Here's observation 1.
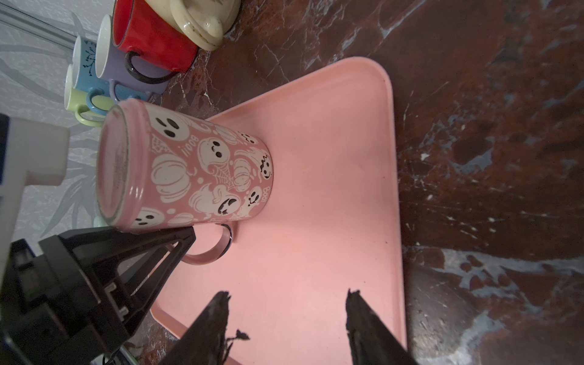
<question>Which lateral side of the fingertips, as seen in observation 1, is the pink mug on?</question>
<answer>left</answer>
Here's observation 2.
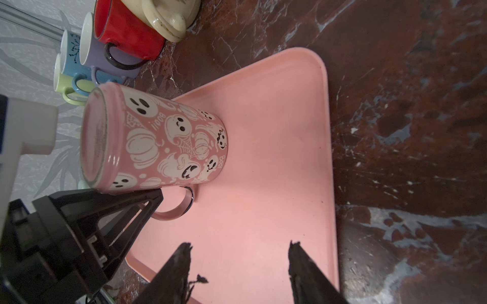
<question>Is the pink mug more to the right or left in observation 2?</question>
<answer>left</answer>
